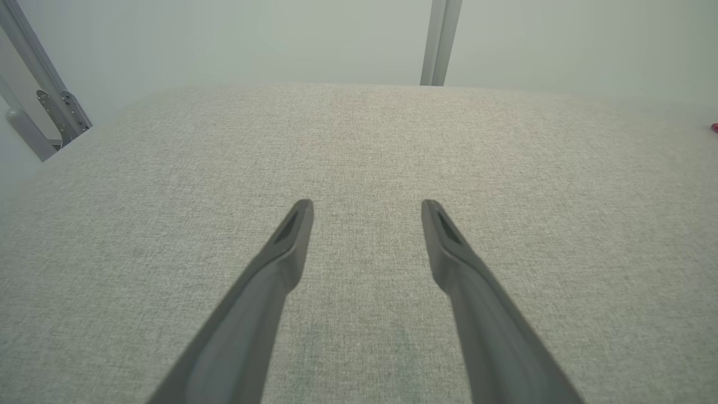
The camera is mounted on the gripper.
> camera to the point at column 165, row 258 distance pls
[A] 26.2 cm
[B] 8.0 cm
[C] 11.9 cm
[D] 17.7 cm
[D]
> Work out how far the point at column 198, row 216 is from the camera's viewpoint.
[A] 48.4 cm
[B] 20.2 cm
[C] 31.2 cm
[B]
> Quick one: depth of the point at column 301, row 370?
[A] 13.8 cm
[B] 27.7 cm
[A]
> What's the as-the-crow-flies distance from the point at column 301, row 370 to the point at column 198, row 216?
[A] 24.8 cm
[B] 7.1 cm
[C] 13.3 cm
[C]
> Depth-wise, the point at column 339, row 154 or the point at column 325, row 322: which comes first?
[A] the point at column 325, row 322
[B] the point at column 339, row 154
[A]
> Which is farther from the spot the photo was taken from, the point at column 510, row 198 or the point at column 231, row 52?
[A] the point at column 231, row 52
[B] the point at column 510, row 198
[A]
